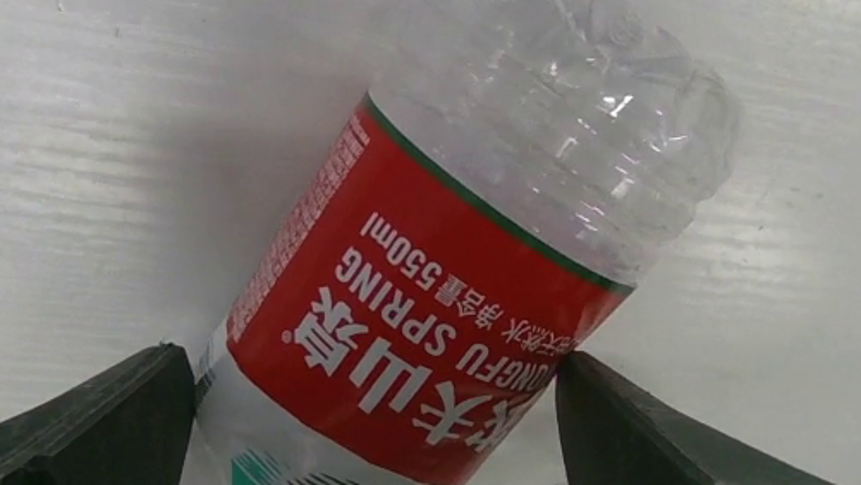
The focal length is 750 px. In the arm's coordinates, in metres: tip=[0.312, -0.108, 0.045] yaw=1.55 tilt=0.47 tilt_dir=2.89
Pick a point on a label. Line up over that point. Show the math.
Label: pixel (413, 313)
Spot straight below the gripper: (371, 362)
Offset right in the picture: about 0.007 m
Offset up in the picture: about 0.020 m
Picture right, in the arm's axes = (cos(yaw), sin(yaw)) = (cos(1.55), sin(1.55)) = (0.021, 1.000)
Picture up, in the arm's axes = (-sin(yaw), cos(yaw)) = (-1.000, 0.021)
Move = offset right * picture right + offset up * picture up = 0.007 * (0.021, 1.000) + 0.020 * (-1.000, 0.021) = (-0.020, 0.007) m
Target = tip + move = (0.312, -0.108) + (-0.020, 0.007) = (0.292, -0.101) m
Length of the move = sqrt((-0.020)^2 + 0.007^2) = 0.021 m
Lined up already (within 0.02 m)? 0.021 >= 0.02, so no
